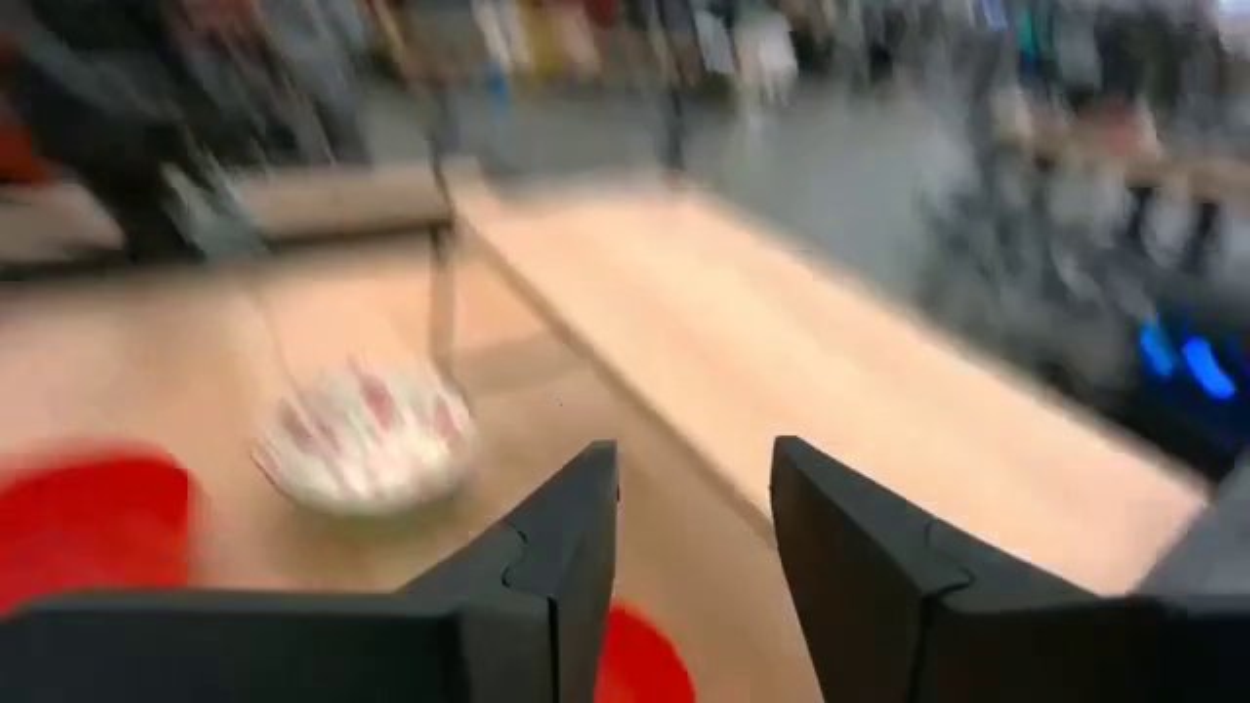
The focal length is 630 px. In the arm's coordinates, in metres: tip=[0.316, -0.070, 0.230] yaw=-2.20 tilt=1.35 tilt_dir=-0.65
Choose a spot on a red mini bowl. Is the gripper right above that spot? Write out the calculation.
Red mini bowl: pixel (92, 506)
Where the gripper would land: below the picture
Offset right in the picture: about -0.286 m
Offset up in the picture: about 0.157 m
Picture right, in the arm's axes = (cos(yaw), sin(yaw)) = (cos(-2.20), sin(-2.20)) = (-0.589, -0.808)
Picture up, in the arm's axes = (-sin(yaw), cos(yaw)) = (0.808, -0.589)
Move = offset right * picture right + offset up * picture up = -0.286 * (-0.589, -0.808) + 0.157 * (0.808, -0.589) = (0.295, 0.139) m
New position = tip + move = (0.316, -0.070) + (0.295, 0.139) = (0.611, 0.069) m
Distance to move = sqrt(0.295^2 + 0.139^2) = 0.326 m
Lined up (within 0.02 m)? 0.326 >= 0.02, so no
